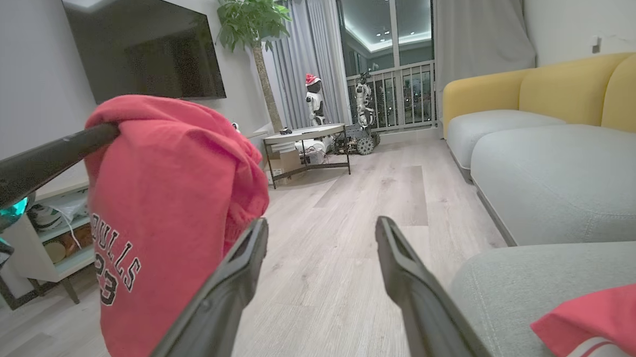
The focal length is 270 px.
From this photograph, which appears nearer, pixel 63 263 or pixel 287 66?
pixel 63 263

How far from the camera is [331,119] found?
3903 mm

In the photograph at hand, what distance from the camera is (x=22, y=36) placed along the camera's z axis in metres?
1.309

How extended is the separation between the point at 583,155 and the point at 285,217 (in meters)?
1.452

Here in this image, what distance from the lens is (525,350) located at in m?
0.289

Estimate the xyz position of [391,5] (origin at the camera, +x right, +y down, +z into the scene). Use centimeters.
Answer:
(95.2, -224.4, 349.3)

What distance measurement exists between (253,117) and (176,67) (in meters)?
1.062

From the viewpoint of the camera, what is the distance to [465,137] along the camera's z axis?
5.643ft

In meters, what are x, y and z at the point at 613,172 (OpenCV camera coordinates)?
(0.778, -0.016, 0.679)

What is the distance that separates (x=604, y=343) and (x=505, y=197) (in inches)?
34.28

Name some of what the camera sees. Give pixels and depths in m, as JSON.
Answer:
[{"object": "wall television", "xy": [141, 48], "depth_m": 1.834}, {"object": "low table", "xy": [310, 136], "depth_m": 2.221}]

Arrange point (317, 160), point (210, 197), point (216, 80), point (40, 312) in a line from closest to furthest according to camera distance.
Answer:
1. point (210, 197)
2. point (40, 312)
3. point (216, 80)
4. point (317, 160)

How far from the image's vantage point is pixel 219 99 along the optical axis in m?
2.612

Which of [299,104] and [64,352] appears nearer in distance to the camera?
[64,352]

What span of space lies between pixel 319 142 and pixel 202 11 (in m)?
1.809

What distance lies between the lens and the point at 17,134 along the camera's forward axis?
1276mm

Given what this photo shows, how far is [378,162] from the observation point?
109.95 inches

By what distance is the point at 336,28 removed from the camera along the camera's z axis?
354.7 centimetres
